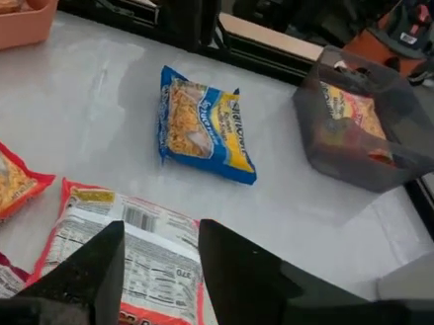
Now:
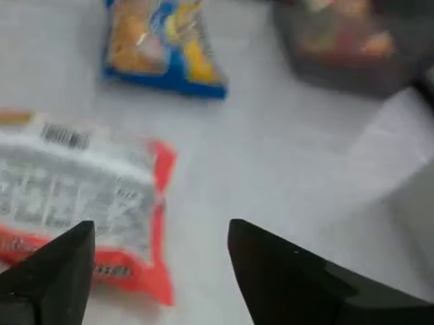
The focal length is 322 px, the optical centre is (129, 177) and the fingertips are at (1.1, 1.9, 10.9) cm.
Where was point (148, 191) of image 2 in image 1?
[197, 269]
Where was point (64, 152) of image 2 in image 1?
[139, 231]
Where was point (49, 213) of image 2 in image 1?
[131, 286]
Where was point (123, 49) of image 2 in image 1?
[178, 134]
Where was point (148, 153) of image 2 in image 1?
[197, 234]
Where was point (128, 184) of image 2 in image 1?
[184, 264]
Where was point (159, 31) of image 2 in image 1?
[206, 118]
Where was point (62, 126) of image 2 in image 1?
[136, 207]
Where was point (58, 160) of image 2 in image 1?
[135, 239]
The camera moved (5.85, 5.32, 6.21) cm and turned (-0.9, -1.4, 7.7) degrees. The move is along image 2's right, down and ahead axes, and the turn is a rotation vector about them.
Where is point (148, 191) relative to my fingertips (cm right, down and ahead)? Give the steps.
In image 1: (197, 269)
Lens distortion: small
With the camera's turn undone = (197, 269) rotated by (0.9, 1.4, -7.7) degrees = (216, 254)
Parallax in x = 216 - 148 = 68 px
Pixels from centre = 216 - 129 = 87 px
Depth = (focal length * move right - pixels from centre * move ahead) / parallax = (322 * 5.85 - 87 * 6.21) / 68 = (1883.7 - 540.27) / 68 = 1343.43 / 68 = 19.8 cm
Right of the camera = (x - centre x) * depth / focal length = (148 - 129) * 19.8 / 322 = 1.2 cm
Down from the camera = (y - centre y) * depth / focal length = (191 - 177) * 19.8 / 322 = 0.9 cm
Offset = (right, down, depth) - fingertips = (1.2, 0.9, 19.8) - (1.1, 1.9, 10.9) = (0.1, -1.0, 8.9) cm
Between the fingers? no
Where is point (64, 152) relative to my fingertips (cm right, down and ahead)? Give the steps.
In image 1: (139, 231)
Lens distortion: small
With the camera's turn undone = (139, 231) rotated by (0.9, 1.4, -7.7) degrees = (154, 224)
Parallax in x = 154 - 64 = 90 px
Pixels from centre = 154 - 129 = 25 px
Depth = (focal length * move right - pixels from centre * move ahead) / parallax = (322 * 5.85 - 25 * 6.21) / 90 = (1883.7 - 155.25) / 90 = 1728.45 / 90 = 19.2 cm
Right of the camera = (x - centre x) * depth / focal length = (64 - 129) * 19.2 / 322 = -3.9 cm
Down from the camera = (y - centre y) * depth / focal length = (152 - 177) * 19.2 / 322 = -1.5 cm
Offset = (right, down, depth) - fingertips = (-3.9, -1.5, 19.2) - (1.1, 1.9, 10.9) = (-5.0, -3.4, 8.3) cm
Between the fingers? no
